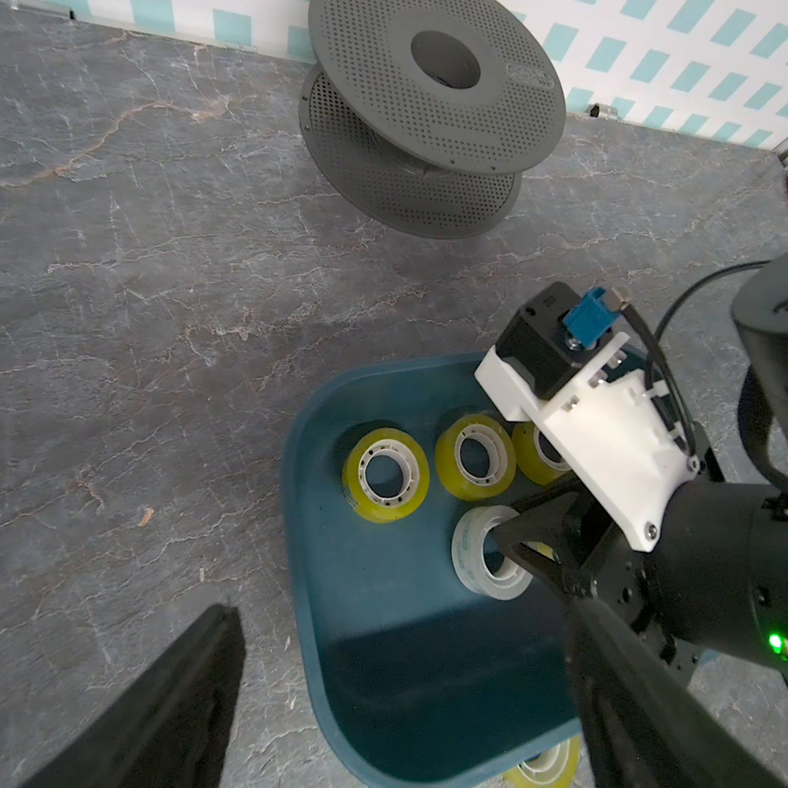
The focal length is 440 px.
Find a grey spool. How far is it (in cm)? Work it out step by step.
Position in the image: (438, 203)
Edge pixels: (299, 116), (498, 223)
Size in pixels = √((498 - 299)² + (223 - 116)²) = 226 px
Physical size ≈ 17.7 cm
Depth = focal length · physical size / size in pixels = 440 · 17.7 / 226 = 34.5 cm
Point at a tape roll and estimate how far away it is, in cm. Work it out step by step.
Position in the image: (477, 428)
Edge pixels: (438, 476), (510, 440)
Size in pixels = √((510 - 438)² + (476 - 440)²) = 80 px
Physical size ≈ 5.1 cm
Depth = focal length · physical size / size in pixels = 440 · 5.1 / 80 = 28.1 cm
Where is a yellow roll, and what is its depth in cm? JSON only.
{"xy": [530, 452], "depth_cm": 28.6}
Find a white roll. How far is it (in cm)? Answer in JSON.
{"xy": [503, 586], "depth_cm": 24.7}
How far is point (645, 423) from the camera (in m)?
0.171
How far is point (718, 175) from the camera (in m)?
0.507
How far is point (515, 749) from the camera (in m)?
0.176
